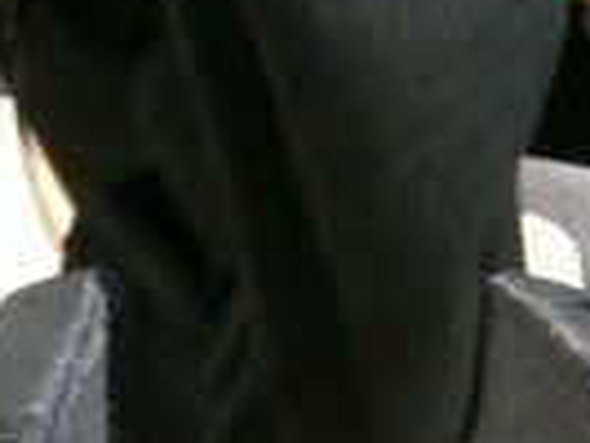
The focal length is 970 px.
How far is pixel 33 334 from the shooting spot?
8.7 centimetres

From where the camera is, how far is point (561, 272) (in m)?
0.467

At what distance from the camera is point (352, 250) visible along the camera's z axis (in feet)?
0.424

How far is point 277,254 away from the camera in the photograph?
0.131 m

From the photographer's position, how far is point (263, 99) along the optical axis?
0.404 ft

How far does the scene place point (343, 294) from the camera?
13.3 centimetres

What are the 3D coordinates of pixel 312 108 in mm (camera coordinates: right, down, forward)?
(2, -14, 121)

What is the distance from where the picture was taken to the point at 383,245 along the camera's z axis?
0.129 m

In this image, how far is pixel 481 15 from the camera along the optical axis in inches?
5.00

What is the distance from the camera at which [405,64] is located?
122 millimetres
